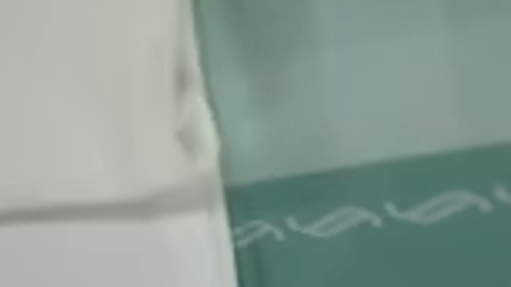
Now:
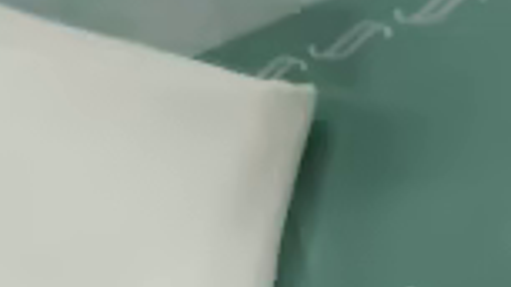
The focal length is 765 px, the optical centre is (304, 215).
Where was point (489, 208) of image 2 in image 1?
out of view
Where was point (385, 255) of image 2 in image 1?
out of view
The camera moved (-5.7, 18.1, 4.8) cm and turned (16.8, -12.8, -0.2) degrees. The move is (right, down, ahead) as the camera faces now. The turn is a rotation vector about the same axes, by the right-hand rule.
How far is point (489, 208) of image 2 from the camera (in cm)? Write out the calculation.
Match in image 1: out of view, so can't triangulate
Estimated depth ≈ 25.8 cm
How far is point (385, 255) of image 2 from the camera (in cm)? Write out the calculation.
Match in image 1: out of view, so can't triangulate
Estimated depth ≈ 27.9 cm
